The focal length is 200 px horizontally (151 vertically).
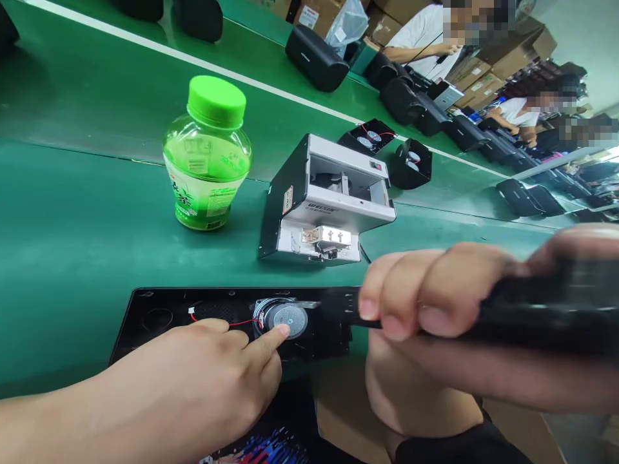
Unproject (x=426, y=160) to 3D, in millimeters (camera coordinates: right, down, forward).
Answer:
(348, -283, 632)

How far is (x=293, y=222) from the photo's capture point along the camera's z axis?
25.7cm

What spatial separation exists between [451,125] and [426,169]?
0.707 meters

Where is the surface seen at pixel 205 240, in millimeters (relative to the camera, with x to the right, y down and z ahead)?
(-144, 16, 265)

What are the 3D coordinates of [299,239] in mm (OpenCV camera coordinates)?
(-13, 13, 248)

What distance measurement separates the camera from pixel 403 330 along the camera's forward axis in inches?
3.90

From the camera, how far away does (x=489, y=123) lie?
5.037ft

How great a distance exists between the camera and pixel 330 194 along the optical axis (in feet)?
0.709

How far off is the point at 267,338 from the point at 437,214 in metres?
0.689

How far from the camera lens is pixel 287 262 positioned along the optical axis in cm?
28.3

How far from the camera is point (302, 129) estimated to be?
0.497 m

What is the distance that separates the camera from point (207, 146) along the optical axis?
18.2cm

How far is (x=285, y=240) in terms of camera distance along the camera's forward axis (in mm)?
238

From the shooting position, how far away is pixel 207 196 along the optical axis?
17.4 cm
